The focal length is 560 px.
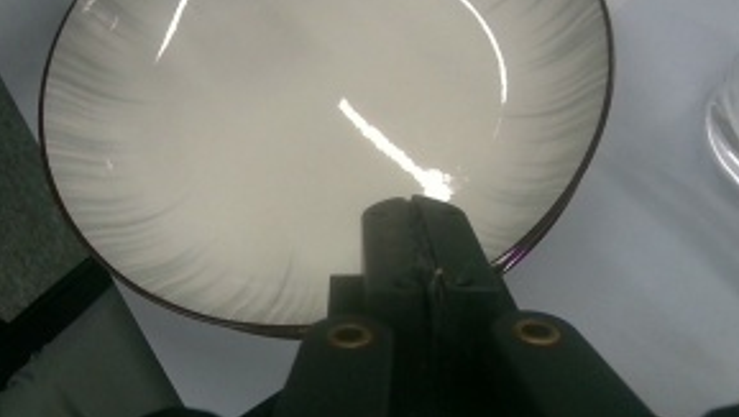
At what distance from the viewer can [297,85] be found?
221 mm

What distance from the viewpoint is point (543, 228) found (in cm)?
15.9

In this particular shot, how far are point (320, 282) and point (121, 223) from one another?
0.233 feet

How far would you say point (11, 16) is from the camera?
0.866 feet

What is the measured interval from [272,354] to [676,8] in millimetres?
208

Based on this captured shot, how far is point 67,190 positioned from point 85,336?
0.135m

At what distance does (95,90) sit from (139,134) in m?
0.022

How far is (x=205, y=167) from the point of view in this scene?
209 mm

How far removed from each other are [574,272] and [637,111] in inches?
2.73

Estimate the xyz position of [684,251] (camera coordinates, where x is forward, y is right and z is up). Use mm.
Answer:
(189, 106, -15)

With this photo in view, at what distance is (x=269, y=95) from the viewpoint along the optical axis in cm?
22.0

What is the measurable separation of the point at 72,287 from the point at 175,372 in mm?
196

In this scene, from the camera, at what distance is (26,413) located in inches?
10.63

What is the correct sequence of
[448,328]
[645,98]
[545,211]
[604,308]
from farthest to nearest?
[645,98], [604,308], [545,211], [448,328]

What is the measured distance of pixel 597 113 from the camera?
167 millimetres

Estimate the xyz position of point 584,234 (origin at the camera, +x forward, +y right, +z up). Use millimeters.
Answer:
(195, 75, -9)

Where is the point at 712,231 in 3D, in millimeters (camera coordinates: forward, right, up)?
(191, 117, -8)

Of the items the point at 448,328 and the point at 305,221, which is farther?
the point at 305,221

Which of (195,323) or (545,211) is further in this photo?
(195,323)

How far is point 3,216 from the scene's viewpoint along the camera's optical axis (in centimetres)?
95.5

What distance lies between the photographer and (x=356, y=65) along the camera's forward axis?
0.726ft

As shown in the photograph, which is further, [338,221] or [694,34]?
[694,34]

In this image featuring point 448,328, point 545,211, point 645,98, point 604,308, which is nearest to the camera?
point 448,328
